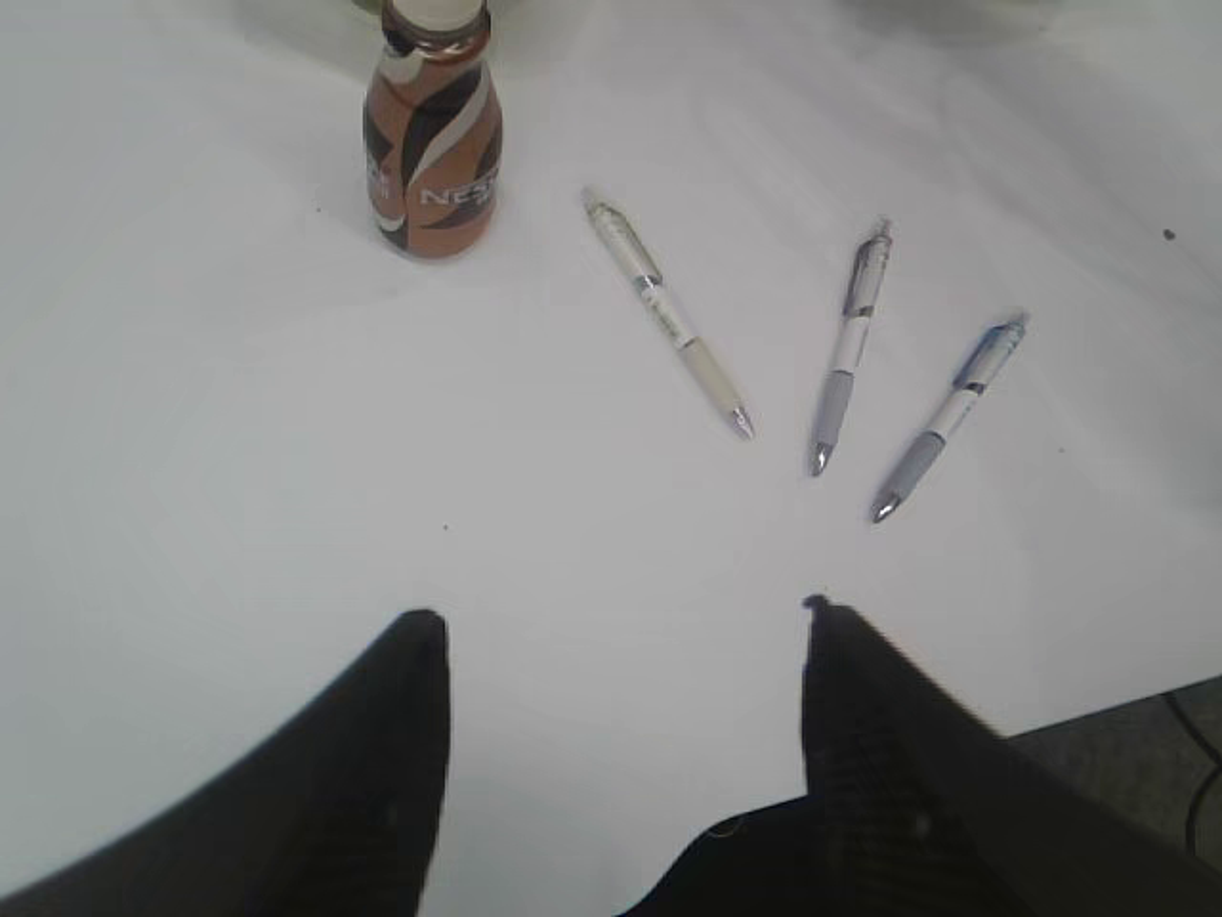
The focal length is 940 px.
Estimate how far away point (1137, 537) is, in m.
0.486
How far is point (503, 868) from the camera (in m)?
0.386
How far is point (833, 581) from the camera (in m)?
0.447
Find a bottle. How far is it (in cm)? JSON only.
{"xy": [430, 104], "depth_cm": 34.6}
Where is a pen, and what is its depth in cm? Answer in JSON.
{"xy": [613, 228], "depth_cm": 46.7}
